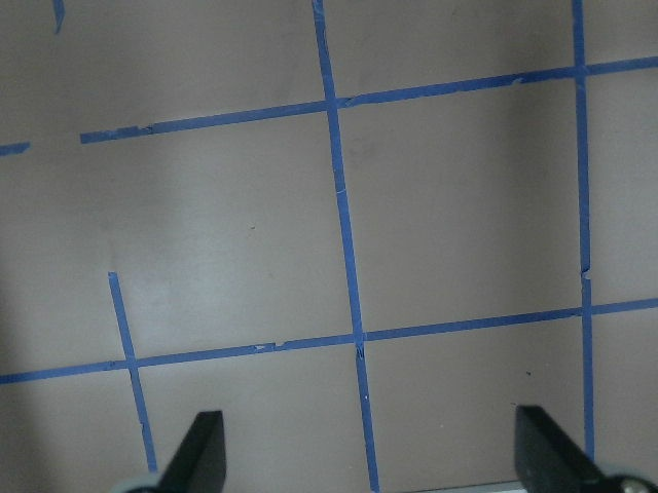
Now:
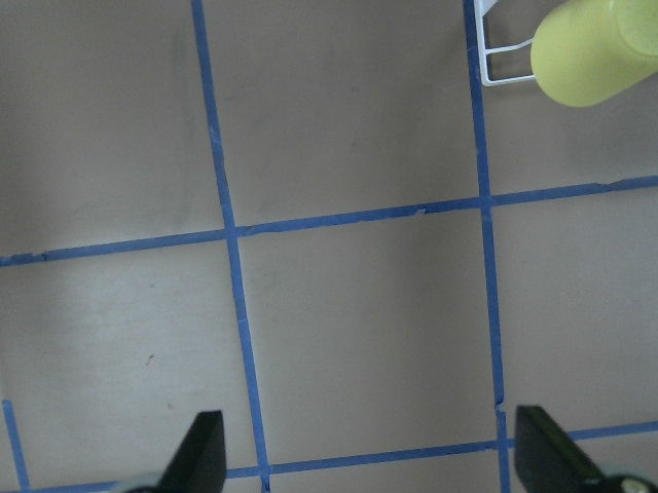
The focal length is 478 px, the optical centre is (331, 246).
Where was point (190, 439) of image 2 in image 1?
on the gripper
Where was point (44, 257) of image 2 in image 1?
[150, 130]
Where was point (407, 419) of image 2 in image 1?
[496, 287]
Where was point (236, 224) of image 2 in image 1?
[337, 95]
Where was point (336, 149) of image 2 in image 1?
[437, 18]
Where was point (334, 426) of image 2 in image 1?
[426, 295]
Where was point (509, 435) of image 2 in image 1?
[593, 303]
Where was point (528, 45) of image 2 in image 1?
out of view
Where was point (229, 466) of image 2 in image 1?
[325, 334]
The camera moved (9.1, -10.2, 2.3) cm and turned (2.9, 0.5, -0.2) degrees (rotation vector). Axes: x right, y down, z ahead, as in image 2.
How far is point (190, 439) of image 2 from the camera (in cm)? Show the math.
Match in image 1: it moves with the camera, so can't triangulate
Depth by eye ≈ 12.7 cm
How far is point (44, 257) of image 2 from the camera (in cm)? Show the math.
Match in image 1: (150, 130)
Lens distortion: small
With the camera's turn undone = (150, 130) rotated by (-2.9, -0.5, 0.2) degrees = (148, 154)
Parallax in x = 148 - 44 = 104 px
Pixels from centre = 148 - 331 = -183 px
Depth = (focal length * move right - pixels from centre * move ahead) / parallax = (478 * 9.1 - (-183) * 2.3) / 104 = (4349.8 - (-420.9)) / 104 = 4770.7 / 104 = 45.9 cm
